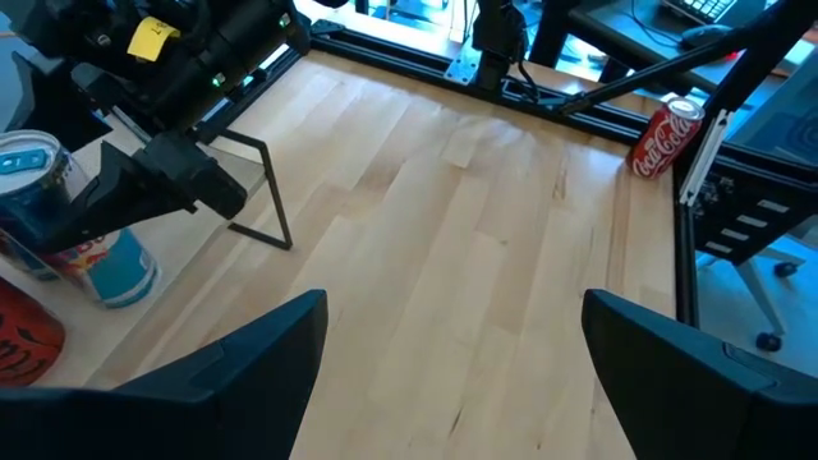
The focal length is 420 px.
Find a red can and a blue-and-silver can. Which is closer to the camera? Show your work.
Red can: pixel (674, 125), depth ≈ 60.6 cm
Blue-and-silver can: pixel (109, 267), depth ≈ 28.5 cm
Depths: 28.5 < 60.6
Closer to the camera: blue-and-silver can
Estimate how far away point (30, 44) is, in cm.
22.1
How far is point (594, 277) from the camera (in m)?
0.559
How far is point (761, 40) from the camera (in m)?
0.554
